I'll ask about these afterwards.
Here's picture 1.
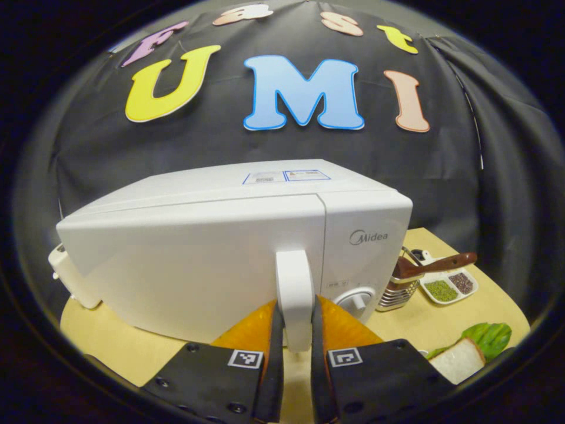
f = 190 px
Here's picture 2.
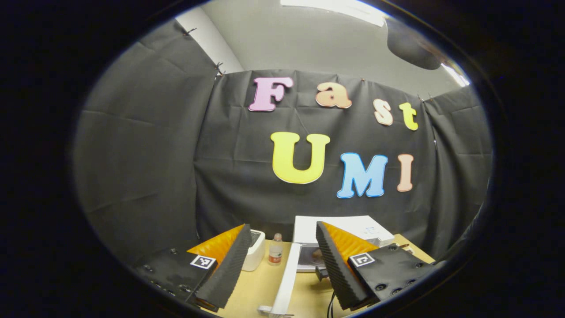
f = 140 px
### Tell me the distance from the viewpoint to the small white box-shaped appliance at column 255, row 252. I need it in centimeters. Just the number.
46.1

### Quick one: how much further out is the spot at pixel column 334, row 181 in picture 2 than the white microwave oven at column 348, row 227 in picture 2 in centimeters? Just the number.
26.1

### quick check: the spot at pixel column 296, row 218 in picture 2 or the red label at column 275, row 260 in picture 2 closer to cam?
red label at column 275, row 260 in picture 2

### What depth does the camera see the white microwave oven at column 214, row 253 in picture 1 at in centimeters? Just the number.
12.4

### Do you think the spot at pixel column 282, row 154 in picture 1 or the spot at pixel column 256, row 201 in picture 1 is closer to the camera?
spot at pixel column 256, row 201 in picture 1

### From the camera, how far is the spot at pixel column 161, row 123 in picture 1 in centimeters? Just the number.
41.0

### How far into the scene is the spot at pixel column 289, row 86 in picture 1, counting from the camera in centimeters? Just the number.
43.1

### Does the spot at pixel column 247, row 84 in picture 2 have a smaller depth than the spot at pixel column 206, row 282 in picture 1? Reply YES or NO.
NO.

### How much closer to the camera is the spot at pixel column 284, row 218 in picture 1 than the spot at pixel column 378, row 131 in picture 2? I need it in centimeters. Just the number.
69.8

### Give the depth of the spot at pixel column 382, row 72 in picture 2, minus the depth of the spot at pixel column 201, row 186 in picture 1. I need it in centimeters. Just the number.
126.3

